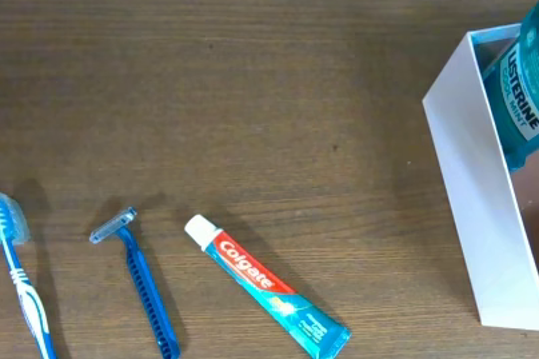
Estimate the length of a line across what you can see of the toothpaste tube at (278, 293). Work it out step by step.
Physical size ~ 14.2 cm
Endpoints: (200, 215), (338, 353)
Apparent size = sqrt((338 - 200)**2 + (353 - 215)**2) = 195 px
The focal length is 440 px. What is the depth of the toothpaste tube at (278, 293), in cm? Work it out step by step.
Distance from the camera = focal length * physical size / apparent size = 440 * 14.2 / 195 = 32.0 cm
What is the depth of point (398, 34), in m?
0.371
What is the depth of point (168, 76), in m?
0.353
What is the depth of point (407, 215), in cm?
34.4
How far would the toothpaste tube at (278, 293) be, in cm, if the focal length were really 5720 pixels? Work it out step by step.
Distance from the camera = focal length * physical size / apparent size = 5720 * 14.2 / 195 = 416.5 cm
